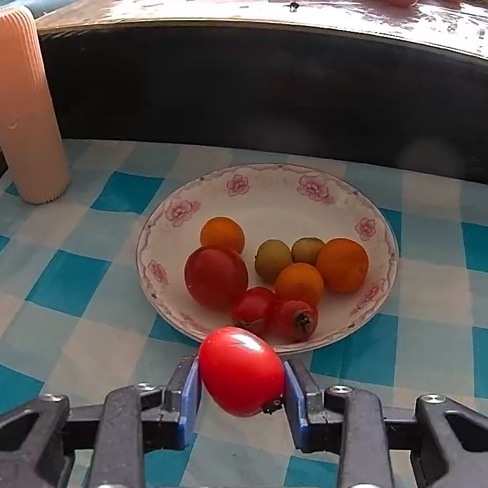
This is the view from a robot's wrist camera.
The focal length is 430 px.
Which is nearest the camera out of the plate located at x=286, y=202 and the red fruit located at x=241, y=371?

red fruit

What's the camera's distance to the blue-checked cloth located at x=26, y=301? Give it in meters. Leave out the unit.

0.314

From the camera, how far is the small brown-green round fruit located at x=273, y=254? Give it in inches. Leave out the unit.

11.8

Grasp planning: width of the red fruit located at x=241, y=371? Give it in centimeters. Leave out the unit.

2.5

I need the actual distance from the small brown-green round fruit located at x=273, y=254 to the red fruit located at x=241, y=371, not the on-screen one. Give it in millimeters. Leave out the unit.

175

